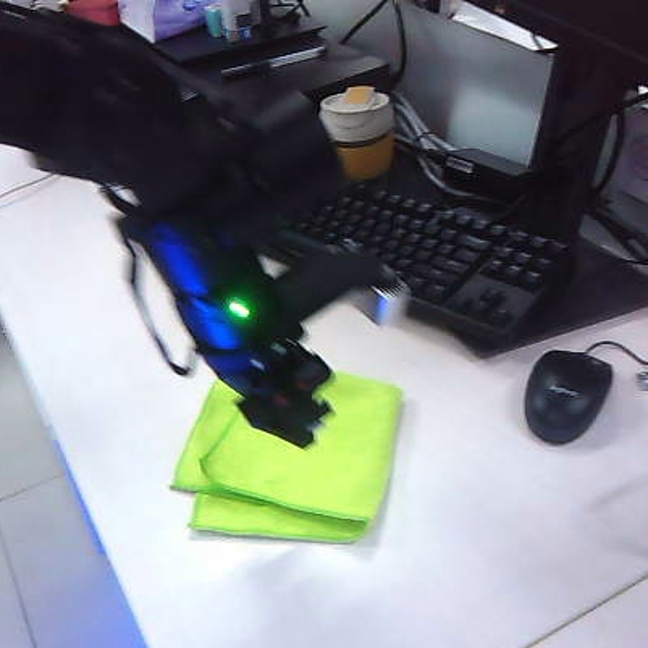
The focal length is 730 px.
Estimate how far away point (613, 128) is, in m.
0.682
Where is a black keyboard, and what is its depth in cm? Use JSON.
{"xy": [446, 249], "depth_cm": 73.4}
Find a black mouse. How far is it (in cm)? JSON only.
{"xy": [568, 393], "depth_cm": 59.1}
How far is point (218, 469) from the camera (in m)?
0.582
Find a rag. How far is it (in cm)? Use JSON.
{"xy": [293, 461], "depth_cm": 58.7}
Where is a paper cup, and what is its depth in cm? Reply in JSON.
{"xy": [357, 131], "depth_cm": 82.4}
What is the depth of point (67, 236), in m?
0.906
